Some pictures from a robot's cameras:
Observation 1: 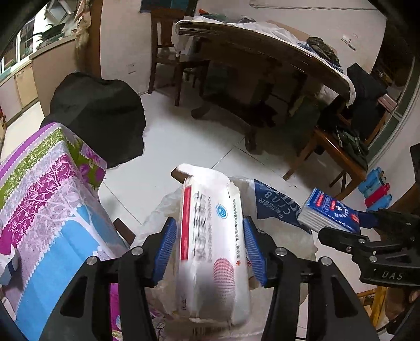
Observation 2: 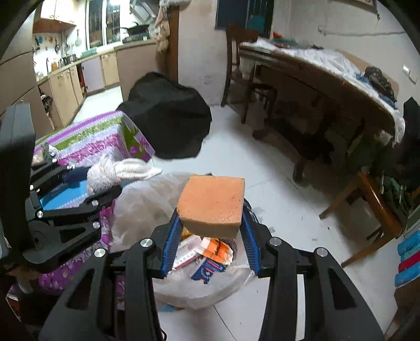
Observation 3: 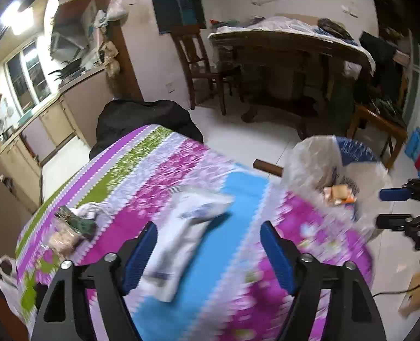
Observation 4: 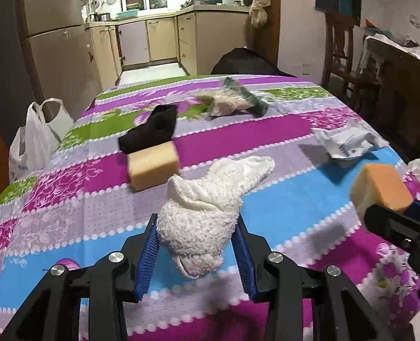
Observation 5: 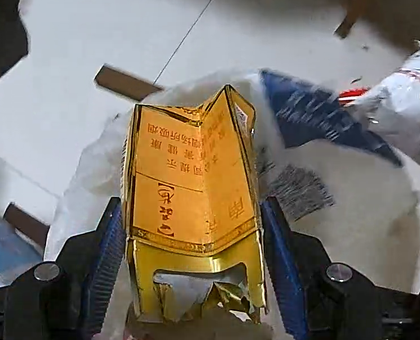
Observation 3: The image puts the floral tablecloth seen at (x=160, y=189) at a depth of 254 mm.
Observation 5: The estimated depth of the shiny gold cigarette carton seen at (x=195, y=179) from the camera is 122 mm.
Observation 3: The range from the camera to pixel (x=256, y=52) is 767 mm.
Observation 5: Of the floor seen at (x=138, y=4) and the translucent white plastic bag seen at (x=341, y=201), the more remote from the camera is the floor.
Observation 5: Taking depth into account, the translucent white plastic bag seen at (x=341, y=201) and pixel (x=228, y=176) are 236 mm apart.
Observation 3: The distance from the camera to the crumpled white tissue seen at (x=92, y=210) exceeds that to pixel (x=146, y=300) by 83 mm.
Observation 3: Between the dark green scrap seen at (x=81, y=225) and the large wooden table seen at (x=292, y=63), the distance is 1035 mm.
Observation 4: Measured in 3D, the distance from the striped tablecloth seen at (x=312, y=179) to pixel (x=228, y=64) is 1306 mm.
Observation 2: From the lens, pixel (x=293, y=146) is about 960 mm away.
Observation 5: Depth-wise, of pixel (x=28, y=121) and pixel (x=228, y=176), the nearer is pixel (x=228, y=176).
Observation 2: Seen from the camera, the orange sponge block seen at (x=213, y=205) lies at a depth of 106 mm.
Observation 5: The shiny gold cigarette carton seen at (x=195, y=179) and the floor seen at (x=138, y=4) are 950 mm apart.
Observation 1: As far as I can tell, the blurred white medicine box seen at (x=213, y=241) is 99 mm from the camera.
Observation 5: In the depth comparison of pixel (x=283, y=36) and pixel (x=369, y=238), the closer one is pixel (x=369, y=238).
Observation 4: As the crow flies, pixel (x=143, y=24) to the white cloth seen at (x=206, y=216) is 3099 mm.
